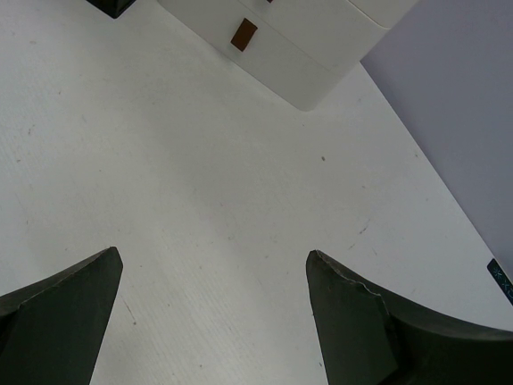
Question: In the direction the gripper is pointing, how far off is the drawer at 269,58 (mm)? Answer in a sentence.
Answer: The approach depth from the fingertips to the drawer at 269,58 is about 369 millimeters.

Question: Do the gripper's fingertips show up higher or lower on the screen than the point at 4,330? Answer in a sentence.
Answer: In the image, the gripper's fingertips appear higher than the point at 4,330.

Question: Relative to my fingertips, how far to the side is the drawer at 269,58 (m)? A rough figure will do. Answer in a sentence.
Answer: To be in line with the drawer at 269,58, the fingertips should slide 0.06 meters right.

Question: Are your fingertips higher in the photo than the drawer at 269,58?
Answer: No.

